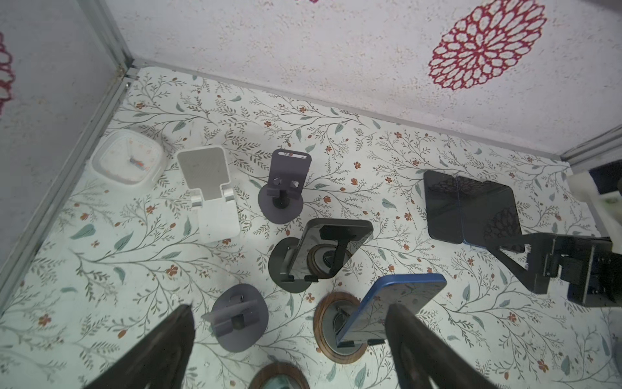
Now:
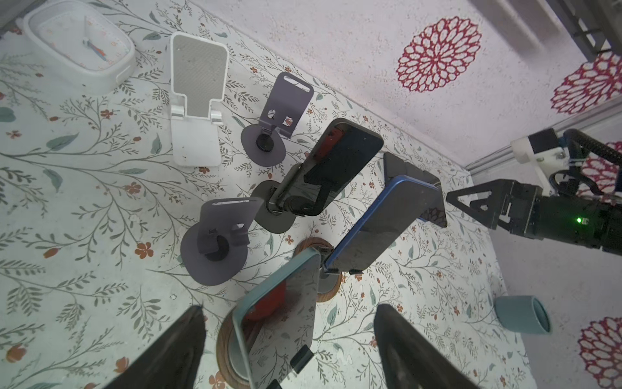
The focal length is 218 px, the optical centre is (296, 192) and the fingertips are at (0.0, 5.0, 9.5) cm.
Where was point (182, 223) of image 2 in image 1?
[210, 295]
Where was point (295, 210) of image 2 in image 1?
[308, 276]
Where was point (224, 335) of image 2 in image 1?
out of view
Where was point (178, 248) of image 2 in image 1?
[209, 319]
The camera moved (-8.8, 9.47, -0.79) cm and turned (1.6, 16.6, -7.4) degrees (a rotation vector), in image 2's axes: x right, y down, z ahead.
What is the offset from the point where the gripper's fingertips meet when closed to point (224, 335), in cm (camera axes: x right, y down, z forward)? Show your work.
Match in image 1: out of view, so can't triangulate
Depth ≈ 25.2 cm
Right of the camera ≈ -8.3 cm
Down from the camera ≈ 15.5 cm
Offset = (right, down, depth) − fingertips = (-8.3, 15.5, 25.2) − (0.0, 5.0, 9.5) = (-8.3, 10.5, 15.7) cm
Would closing now pinch that exact spot? no
